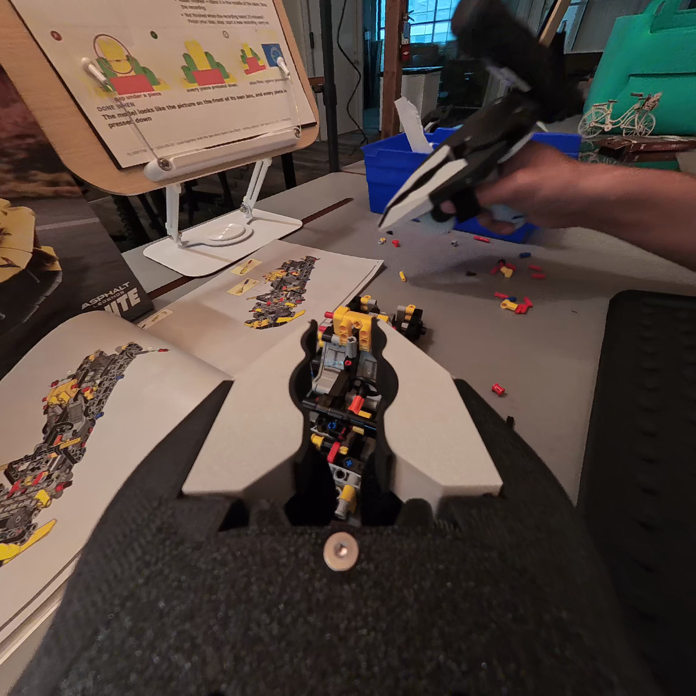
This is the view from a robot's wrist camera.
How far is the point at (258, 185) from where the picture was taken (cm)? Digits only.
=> 47.9
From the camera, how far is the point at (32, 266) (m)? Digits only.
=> 0.252
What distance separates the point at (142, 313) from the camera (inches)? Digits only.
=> 13.4
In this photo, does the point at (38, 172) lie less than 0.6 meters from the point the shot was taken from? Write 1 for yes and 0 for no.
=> 1
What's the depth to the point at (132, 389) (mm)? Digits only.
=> 220
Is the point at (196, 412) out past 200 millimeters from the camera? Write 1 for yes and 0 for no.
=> 0
